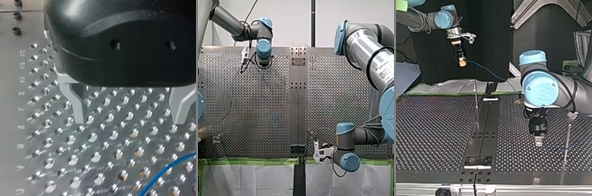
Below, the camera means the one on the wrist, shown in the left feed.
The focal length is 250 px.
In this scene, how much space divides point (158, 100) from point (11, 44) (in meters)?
0.181

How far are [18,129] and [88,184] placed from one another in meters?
0.082

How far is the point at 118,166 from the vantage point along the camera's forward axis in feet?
0.701

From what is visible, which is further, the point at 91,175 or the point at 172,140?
the point at 172,140

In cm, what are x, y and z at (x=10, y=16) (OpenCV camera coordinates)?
(-11.2, -10.4, 33.0)

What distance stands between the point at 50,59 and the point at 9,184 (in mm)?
147

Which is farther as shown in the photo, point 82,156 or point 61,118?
point 61,118

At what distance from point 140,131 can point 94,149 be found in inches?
1.91

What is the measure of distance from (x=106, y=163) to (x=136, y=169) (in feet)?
0.088

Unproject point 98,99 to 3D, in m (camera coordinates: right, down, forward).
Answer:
(0.000, 0.001, 0.257)

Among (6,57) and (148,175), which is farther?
(6,57)

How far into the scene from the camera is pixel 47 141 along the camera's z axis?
226 mm

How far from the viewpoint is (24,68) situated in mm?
277

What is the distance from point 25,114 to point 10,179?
6.2cm

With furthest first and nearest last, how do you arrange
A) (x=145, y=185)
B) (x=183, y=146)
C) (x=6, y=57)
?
(x=6, y=57), (x=183, y=146), (x=145, y=185)

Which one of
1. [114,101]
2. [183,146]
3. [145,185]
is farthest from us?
[114,101]

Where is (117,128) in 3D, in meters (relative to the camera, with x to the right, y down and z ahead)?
(0.018, 0.030, 0.237)

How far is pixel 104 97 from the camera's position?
0.259 metres

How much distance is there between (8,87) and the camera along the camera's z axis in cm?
26.0

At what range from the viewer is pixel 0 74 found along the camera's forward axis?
0.269 metres

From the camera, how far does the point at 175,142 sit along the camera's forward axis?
231mm

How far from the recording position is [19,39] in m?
0.305

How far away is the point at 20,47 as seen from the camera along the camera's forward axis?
29.7 centimetres
